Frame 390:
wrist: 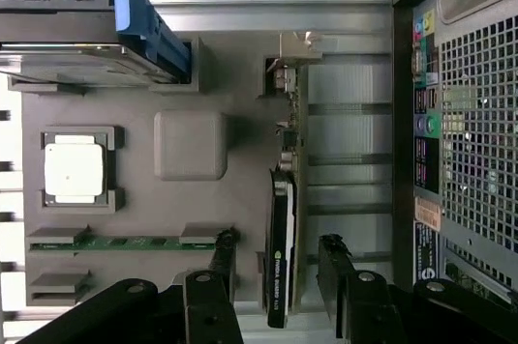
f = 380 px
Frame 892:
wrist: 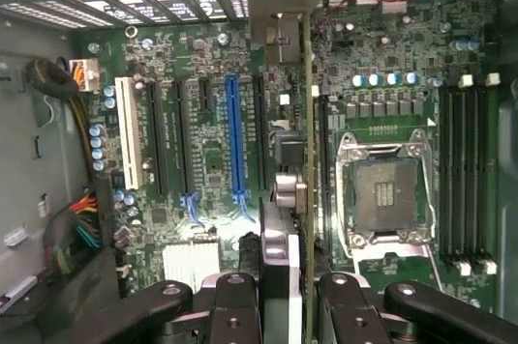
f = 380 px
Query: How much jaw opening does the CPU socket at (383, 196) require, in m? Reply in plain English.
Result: 0.075 meters wide.
